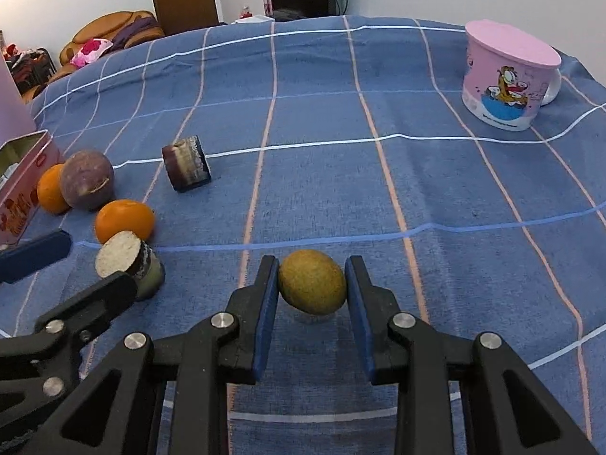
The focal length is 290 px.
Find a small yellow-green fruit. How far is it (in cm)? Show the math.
Location: (312, 281)
Edge pixels: (312, 249), (312, 315)
Size in pixels = 315 - 249 = 66 px
True size ~ 2.6 cm
Depth = focal length * true size / size in pixels = 290 * 2.6 / 66 = 11.4 cm
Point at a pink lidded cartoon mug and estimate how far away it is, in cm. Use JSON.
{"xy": [507, 81], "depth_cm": 19.7}
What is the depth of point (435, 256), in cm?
14.1
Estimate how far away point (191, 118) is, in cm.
27.4
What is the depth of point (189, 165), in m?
0.186
